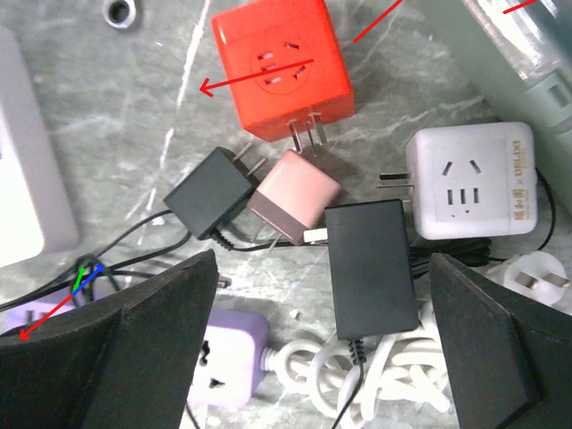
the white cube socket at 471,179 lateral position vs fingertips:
Right 7.1 cm.
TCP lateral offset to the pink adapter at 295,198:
Left 2.0 cm.
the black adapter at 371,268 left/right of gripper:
Right.
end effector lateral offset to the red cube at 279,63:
Left 2.4 cm.
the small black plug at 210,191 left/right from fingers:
Left 7.1 cm.
